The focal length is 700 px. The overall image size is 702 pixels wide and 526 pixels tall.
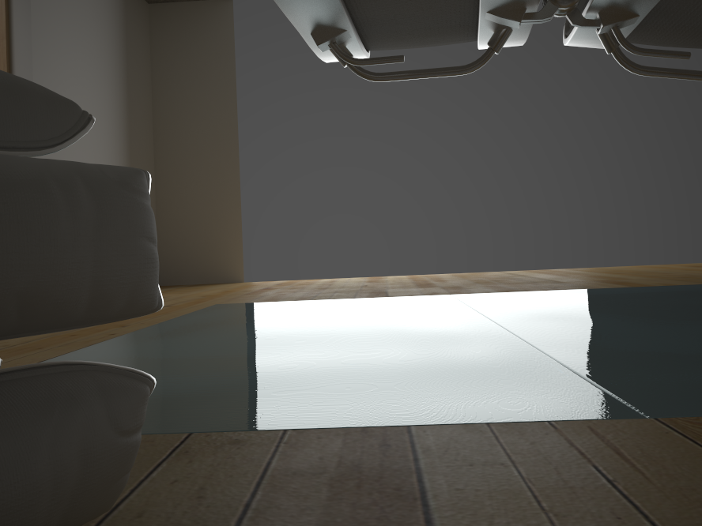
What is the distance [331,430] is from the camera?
88 centimetres

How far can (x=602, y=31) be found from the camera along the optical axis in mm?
380

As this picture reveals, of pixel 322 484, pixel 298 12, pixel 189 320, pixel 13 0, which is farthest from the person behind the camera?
pixel 13 0

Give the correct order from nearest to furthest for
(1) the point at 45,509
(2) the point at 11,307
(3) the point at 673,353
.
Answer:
(2) the point at 11,307, (1) the point at 45,509, (3) the point at 673,353

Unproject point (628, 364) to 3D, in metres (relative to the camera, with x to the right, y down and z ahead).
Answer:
(0.49, 0.18, 1.26)

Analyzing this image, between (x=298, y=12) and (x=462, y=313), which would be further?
(x=462, y=313)

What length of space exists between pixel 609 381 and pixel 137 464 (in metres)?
0.73

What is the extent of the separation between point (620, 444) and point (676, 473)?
10cm

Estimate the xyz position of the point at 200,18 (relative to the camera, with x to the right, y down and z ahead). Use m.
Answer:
(-1.30, -2.11, 5.94)

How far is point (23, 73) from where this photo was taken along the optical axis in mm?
3878

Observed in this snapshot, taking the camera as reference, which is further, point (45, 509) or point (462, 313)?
point (462, 313)

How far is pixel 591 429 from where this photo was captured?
2.76ft

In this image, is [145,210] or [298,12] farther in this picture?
[145,210]

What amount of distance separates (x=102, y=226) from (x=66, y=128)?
0.48ft

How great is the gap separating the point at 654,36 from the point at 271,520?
18.4 inches

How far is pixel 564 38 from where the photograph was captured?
47cm

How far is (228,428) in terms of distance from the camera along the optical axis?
0.92 metres

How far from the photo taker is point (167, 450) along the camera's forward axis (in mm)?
824

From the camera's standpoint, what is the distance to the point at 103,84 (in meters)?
4.89

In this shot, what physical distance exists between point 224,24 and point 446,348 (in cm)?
510

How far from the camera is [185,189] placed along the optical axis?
598 cm

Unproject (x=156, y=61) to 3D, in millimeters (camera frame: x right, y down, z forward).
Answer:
(-1686, -1740, 5968)

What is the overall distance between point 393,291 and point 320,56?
10.8ft
